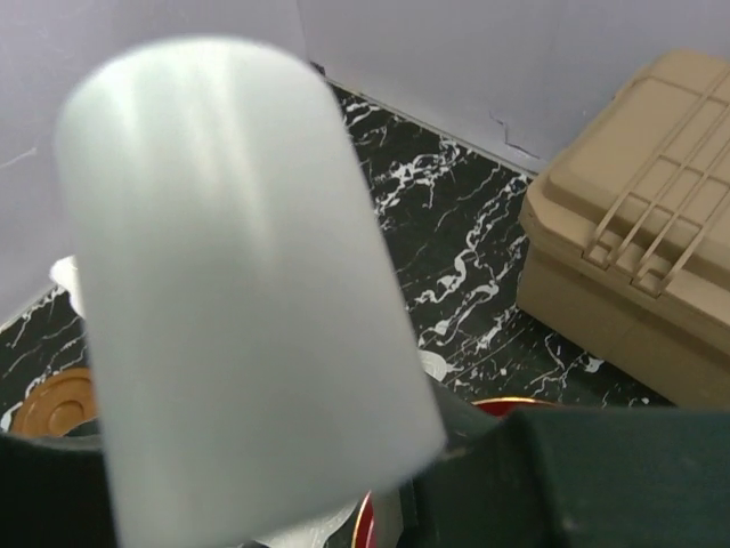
How far does point x=654, y=175 lie from the point of view of this shot?
a: 198 millimeters b: 378 millimeters
=> b: 378 millimeters
which is nearer, point x=25, y=381 or point x=459, y=66
a: point x=459, y=66 b: point x=25, y=381
=> b: point x=25, y=381
What's the z-distance of point x=578, y=99 from the camera?
a: 280 millimeters b: 594 millimeters
=> b: 594 millimeters
